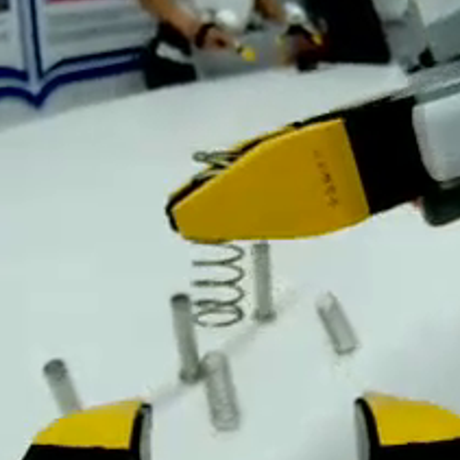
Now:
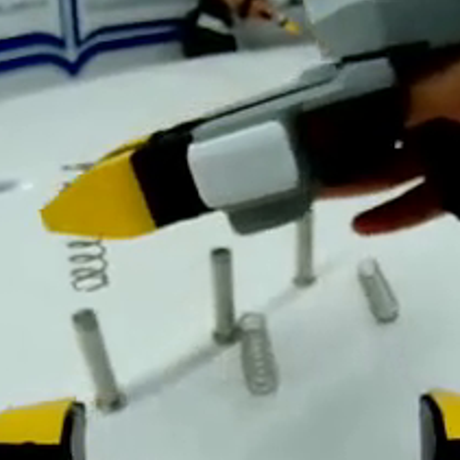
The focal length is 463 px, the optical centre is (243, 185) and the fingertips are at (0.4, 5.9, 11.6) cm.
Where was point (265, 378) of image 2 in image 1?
[230, 415]
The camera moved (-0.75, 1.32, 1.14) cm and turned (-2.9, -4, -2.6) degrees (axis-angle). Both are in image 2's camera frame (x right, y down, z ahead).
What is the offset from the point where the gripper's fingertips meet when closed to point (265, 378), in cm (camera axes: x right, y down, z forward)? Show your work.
In image 1: (230, 415)
Lens distortion: too large to triangulate
Estimated depth ≈ 22.4 cm
Right of the camera ≈ 1.1 cm
Down from the camera ≈ 10.0 cm
From the fingertips = (right, down, depth) - fingertips = (1.1, 10.0, 22.4) - (0.4, 5.9, 11.6) = (0.7, 4.1, 10.8) cm
Is that point where the fingertips would close? no
